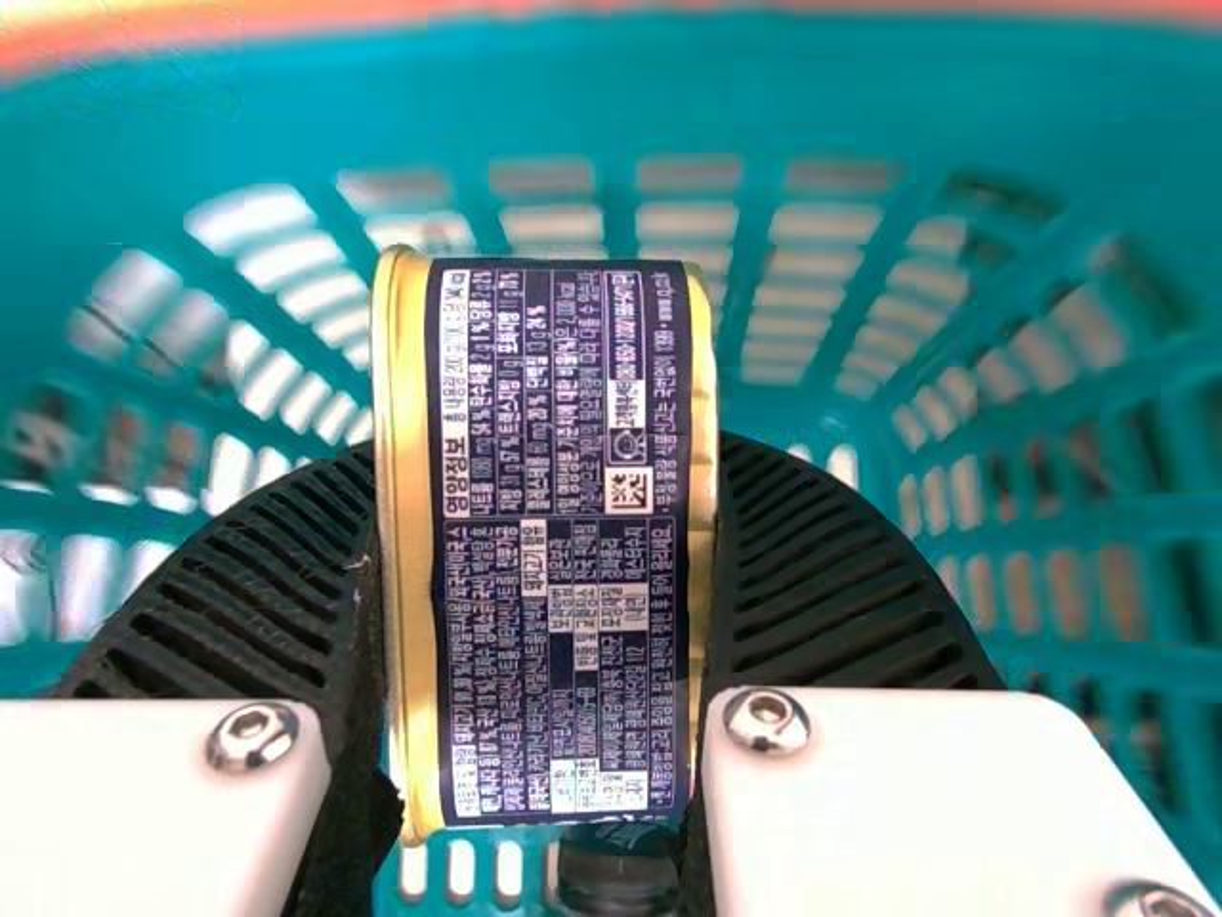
Of the two, the teal basket and the can, which is closest to the camera? can
Along whichever side is longest, how long is the can in inches? 3.3
How much is the width of the can in inches? 1.8
The can seen at x=545, y=390 from the teal basket seen at x=948, y=224, distance in inches? 4.2
